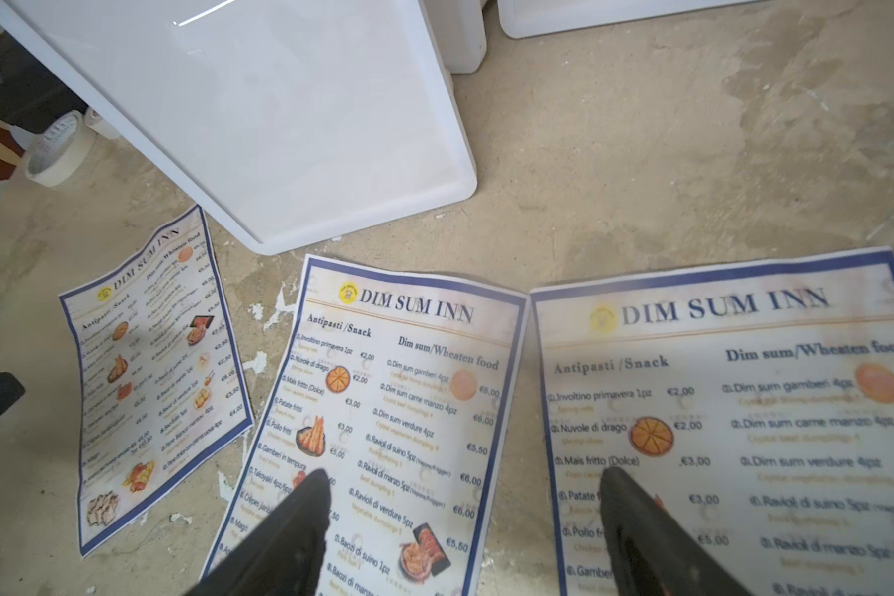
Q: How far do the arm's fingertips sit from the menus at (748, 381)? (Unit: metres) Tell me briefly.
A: approx 0.122 m
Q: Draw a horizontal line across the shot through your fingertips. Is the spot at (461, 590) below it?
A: Yes.
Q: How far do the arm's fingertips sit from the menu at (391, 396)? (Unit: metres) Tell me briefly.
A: approx 0.093 m
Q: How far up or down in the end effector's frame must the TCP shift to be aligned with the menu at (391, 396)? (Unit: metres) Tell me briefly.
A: Move the gripper 0.037 m down.
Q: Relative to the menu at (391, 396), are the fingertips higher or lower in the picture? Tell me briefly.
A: The fingertips are lower in the picture.
